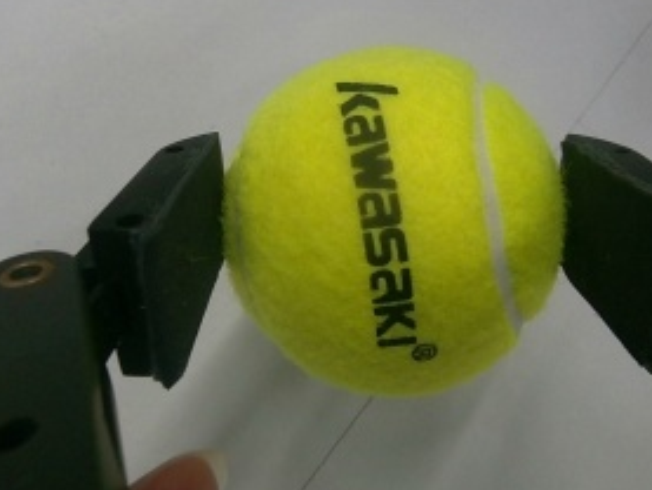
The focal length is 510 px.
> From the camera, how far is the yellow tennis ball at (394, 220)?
Somewhere near 6.8 centimeters.
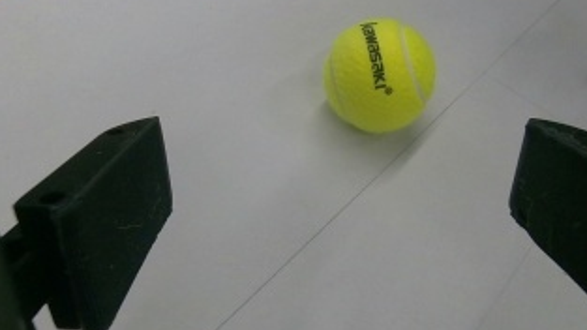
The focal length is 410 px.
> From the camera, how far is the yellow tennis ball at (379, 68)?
Somewhere near 21.7 centimeters.
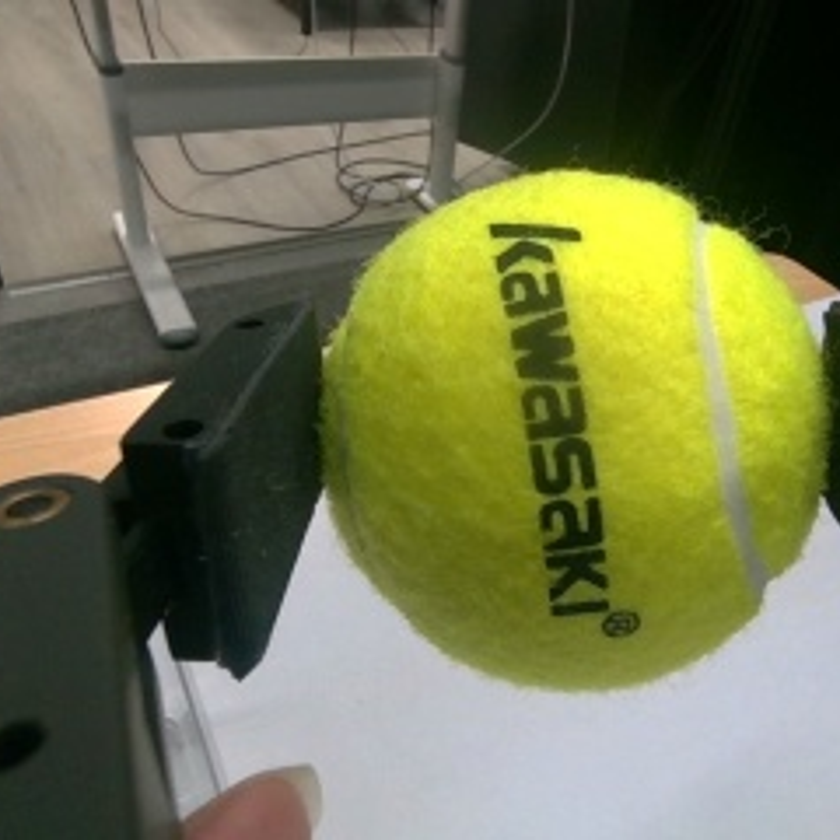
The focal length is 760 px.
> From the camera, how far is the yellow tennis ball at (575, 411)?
Somewhere near 6.8 centimeters.
